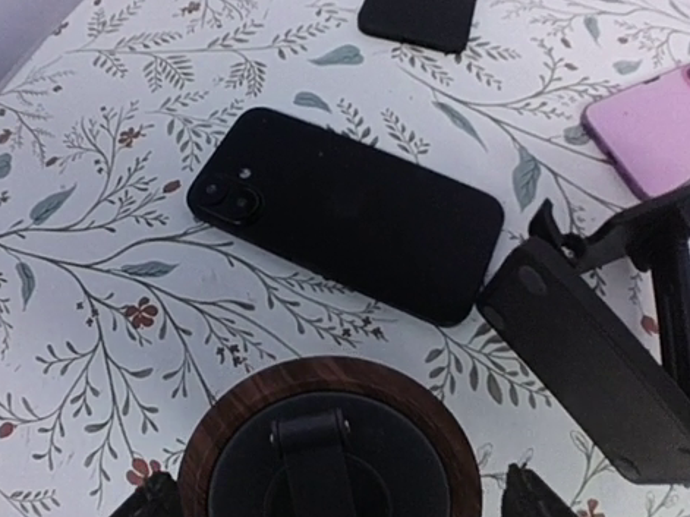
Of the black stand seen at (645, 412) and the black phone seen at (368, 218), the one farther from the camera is the black phone.
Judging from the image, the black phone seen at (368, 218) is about 15 centimetres long.
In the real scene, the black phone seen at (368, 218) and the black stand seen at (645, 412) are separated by 15 centimetres, point to point.
